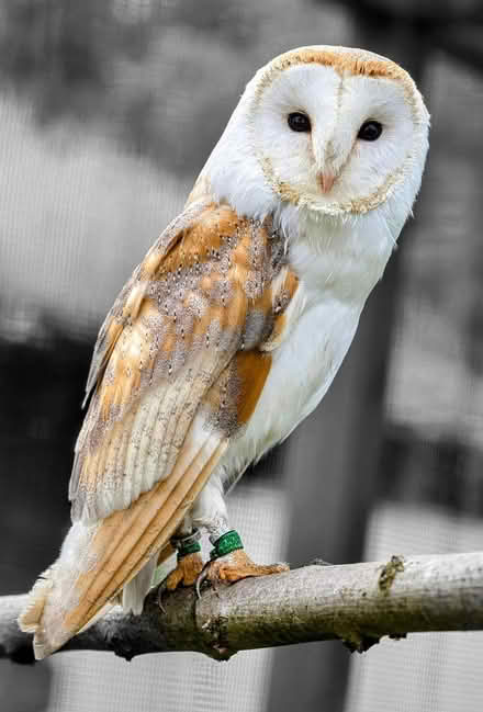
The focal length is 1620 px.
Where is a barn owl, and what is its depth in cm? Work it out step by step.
Position in the image: (235, 327)
Edges: (42, 656), (375, 55)
Apparent span = √((375 − 42)² + (656 − 55)²) = 687 px
Actual span ≈ 34.0 cm
Depth = focal length × actual span / apparent span = 1620 × 34.0 / 687 = 80.2 cm
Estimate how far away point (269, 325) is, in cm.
79.3
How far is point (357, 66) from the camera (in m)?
0.79
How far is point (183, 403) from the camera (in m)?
0.78
